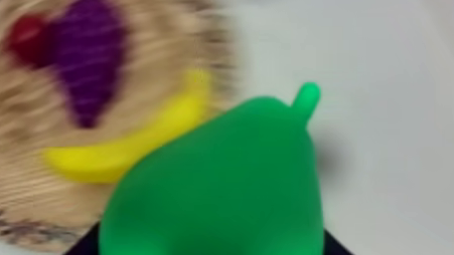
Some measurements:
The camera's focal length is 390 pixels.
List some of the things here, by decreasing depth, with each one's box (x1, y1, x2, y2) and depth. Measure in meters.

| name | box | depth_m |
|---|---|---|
| red toy cherry | [5, 14, 52, 68] | 0.291 |
| yellow toy banana | [44, 69, 210, 183] | 0.282 |

